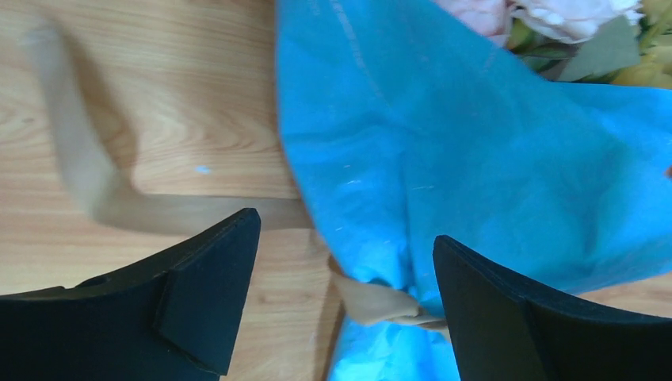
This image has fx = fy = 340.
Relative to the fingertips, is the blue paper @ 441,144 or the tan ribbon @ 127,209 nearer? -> The blue paper
